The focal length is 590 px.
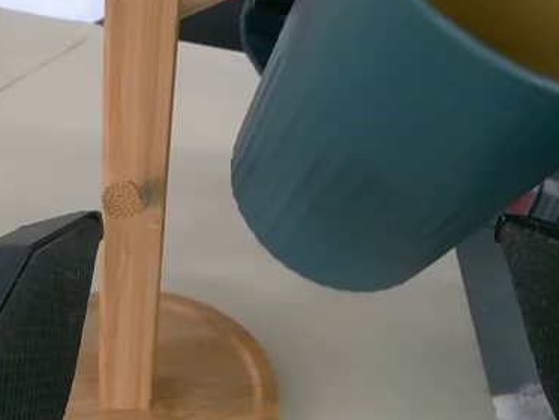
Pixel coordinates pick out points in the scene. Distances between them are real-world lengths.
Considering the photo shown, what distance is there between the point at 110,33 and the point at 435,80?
0.324 ft

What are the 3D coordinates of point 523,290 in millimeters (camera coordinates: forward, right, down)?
(95, 39, 13)

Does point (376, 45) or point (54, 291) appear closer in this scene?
point (54, 291)

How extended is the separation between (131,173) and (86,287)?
0.10 meters

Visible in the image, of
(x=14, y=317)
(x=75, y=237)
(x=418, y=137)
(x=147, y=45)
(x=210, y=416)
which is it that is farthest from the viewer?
(x=210, y=416)

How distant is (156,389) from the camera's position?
0.25 metres

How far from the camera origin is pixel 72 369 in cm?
8.8

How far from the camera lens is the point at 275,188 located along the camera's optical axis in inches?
6.23

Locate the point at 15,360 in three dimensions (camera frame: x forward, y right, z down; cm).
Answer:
(6.7, -3.0, 1.7)

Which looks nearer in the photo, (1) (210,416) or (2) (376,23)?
(2) (376,23)

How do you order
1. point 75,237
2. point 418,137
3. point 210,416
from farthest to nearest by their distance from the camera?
point 210,416 → point 418,137 → point 75,237

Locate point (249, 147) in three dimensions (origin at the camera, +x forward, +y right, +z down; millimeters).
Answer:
(166, -9, -18)

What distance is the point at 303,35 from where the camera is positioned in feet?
0.43

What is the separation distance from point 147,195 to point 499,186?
0.11 m

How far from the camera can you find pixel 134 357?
227 millimetres

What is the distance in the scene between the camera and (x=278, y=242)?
171 mm

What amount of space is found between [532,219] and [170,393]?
19.4 cm

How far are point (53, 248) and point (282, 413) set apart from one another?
8.36 inches

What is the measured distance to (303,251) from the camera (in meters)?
0.17

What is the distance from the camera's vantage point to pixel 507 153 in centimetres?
11.8

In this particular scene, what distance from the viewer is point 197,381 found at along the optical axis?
0.26 meters

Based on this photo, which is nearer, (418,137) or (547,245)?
(547,245)

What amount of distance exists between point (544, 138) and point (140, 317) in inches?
6.07
